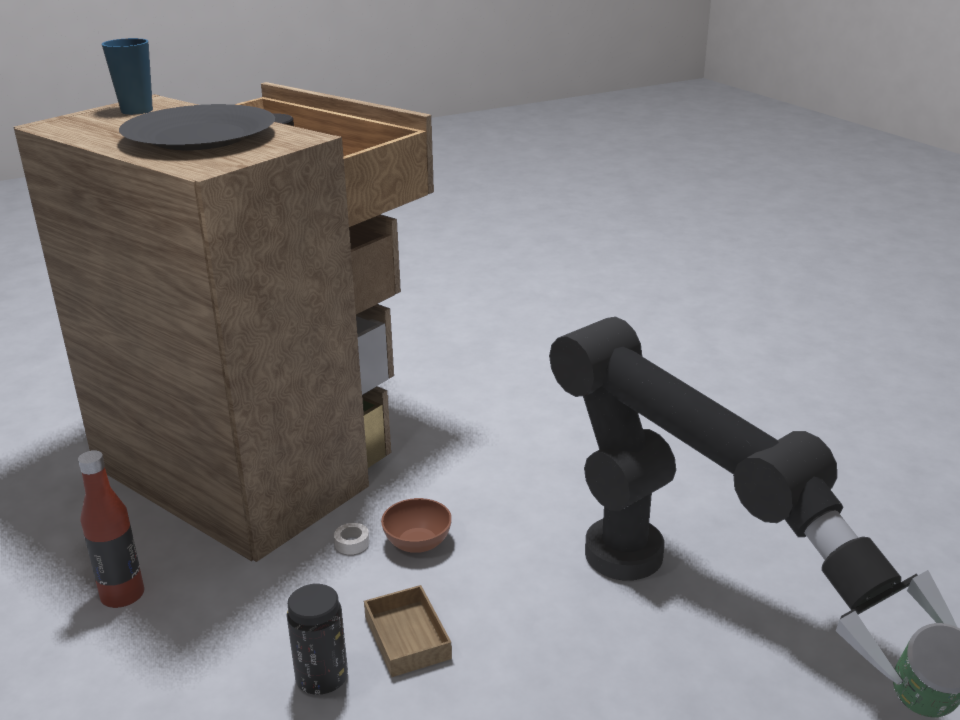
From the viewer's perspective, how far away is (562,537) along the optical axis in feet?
4.925

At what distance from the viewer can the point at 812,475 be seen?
1203 mm

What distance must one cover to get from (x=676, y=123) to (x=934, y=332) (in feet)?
5.556

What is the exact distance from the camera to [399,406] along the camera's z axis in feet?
6.055

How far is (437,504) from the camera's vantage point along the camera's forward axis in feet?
4.956

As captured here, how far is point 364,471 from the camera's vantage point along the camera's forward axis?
160.2 centimetres

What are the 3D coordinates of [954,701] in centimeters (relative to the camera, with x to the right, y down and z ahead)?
(50.3, 36.2, 105.2)

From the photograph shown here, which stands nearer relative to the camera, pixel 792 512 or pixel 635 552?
pixel 792 512

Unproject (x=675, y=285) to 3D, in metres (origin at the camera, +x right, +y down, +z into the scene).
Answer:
(0.456, -0.174, 2.315)

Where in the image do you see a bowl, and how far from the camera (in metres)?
[416,524], 1.520 metres

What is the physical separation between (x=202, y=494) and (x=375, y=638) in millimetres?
361

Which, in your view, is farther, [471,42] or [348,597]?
[471,42]

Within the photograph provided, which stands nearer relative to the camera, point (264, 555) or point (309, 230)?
point (309, 230)

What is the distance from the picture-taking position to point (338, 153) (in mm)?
1352

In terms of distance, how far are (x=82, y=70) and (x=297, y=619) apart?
95.84 inches

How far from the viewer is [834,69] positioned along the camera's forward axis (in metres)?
3.571

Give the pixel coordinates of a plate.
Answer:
(197, 126)

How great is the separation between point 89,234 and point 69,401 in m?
0.595

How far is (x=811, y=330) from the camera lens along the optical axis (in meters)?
2.103
